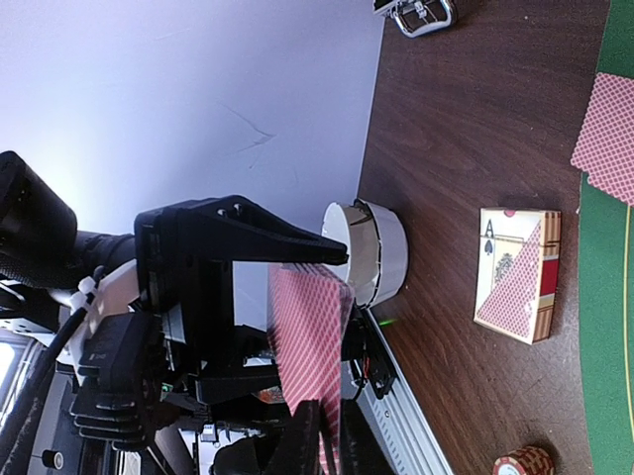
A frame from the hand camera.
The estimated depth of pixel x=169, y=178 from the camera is 52.9 cm.
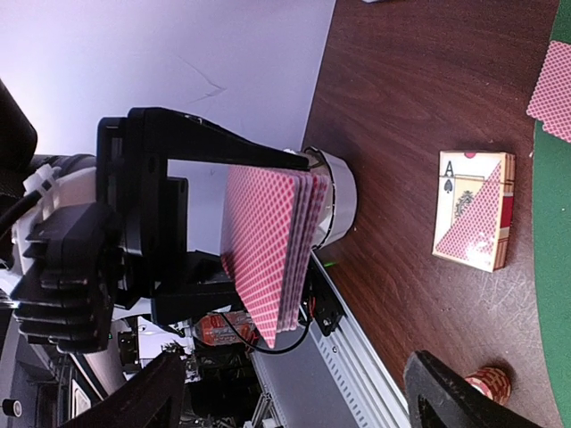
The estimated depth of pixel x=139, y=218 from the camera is 12.8 cm.
